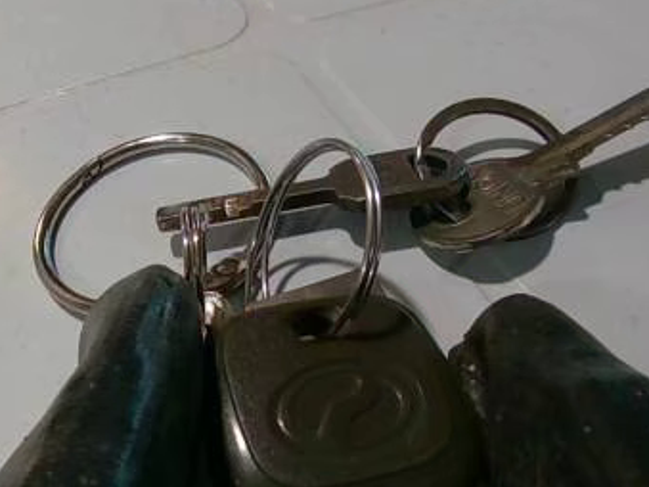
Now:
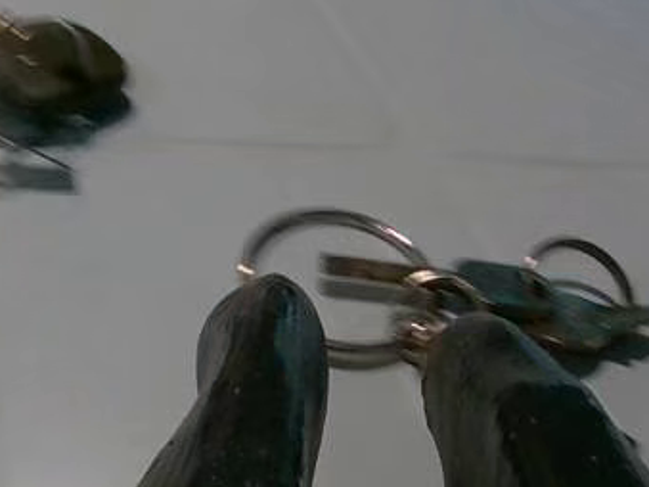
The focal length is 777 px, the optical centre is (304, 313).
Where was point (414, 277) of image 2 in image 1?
moved
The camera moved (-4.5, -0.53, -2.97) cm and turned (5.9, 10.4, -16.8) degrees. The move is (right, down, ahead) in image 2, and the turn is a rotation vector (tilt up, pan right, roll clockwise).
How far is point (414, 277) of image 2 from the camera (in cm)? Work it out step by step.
In image 1: it moved, so can't triangulate
Estimated depth ~ 14.7 cm
